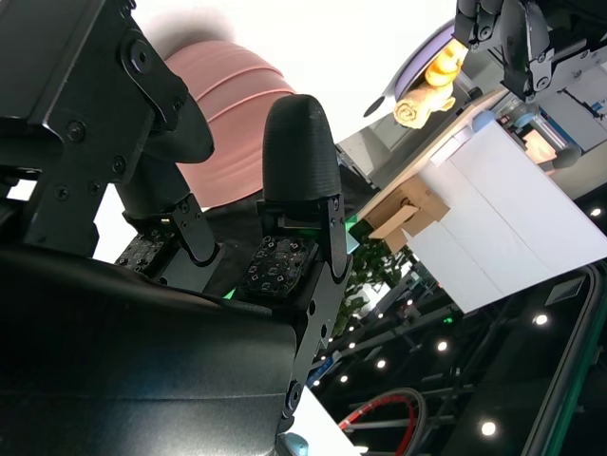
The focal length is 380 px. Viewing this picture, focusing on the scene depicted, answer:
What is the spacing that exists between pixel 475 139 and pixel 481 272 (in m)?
0.788

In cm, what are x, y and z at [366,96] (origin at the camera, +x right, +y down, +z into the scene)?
(11.3, -23.7, 67.4)

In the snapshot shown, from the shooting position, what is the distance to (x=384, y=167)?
2.072 metres

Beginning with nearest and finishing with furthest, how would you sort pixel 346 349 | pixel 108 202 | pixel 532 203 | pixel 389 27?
pixel 108 202, pixel 389 27, pixel 532 203, pixel 346 349

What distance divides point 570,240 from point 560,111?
1.920 m

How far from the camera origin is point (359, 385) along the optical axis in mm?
5274

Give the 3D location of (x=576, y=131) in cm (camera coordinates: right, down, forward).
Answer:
(240.6, -85.2, 325.3)

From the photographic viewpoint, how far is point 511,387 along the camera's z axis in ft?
11.600

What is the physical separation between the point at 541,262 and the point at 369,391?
3831mm

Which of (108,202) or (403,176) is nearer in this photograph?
(108,202)

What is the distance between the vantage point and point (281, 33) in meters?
0.349

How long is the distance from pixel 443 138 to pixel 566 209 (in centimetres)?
77.4

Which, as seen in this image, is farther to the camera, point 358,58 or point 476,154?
point 476,154

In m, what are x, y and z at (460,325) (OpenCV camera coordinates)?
(2.007, 1.248, 4.753)

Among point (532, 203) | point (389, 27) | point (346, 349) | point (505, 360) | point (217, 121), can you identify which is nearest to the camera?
point (217, 121)

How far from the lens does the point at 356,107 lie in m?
0.688

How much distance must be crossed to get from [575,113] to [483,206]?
6.442ft

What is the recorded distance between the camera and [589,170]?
3.513m

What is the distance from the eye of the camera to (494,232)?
2130mm

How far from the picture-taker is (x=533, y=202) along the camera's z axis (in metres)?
1.993

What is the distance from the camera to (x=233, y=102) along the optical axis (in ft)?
0.871

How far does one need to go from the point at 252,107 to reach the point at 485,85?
2111 mm

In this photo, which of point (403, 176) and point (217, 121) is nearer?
point (217, 121)
